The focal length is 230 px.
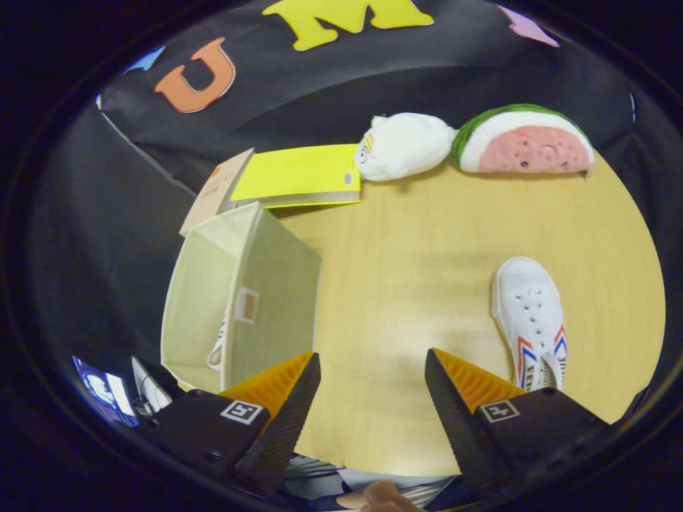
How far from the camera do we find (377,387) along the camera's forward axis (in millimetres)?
250

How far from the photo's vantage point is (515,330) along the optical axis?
18.9cm

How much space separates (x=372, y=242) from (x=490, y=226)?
0.626ft

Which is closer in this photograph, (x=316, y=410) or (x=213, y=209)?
(x=316, y=410)

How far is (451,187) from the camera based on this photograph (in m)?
0.358

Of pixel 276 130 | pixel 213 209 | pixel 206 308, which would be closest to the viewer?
pixel 206 308

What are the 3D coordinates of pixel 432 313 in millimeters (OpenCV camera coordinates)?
(116, 86, 272)

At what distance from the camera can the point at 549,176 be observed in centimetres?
27.7

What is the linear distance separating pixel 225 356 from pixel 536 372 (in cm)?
32.5

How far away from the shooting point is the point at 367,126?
548 mm

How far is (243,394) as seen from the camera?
0.084 meters

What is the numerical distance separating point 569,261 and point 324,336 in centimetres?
39.3

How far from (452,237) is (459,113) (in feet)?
1.525

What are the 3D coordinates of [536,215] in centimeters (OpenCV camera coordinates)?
(30.9, -8.1, 26.5)

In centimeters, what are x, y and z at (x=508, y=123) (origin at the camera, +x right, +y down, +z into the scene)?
(24.6, -24.5, 22.3)

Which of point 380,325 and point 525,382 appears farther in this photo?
point 380,325

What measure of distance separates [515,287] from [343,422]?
30.7 cm

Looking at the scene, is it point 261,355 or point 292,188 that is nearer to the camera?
point 261,355

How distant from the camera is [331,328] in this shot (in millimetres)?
316

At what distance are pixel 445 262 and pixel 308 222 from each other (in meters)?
0.268

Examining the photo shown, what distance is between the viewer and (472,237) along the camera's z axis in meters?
0.299

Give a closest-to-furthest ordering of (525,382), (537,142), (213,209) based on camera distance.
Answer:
(525,382), (537,142), (213,209)

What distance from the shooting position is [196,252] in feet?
1.150
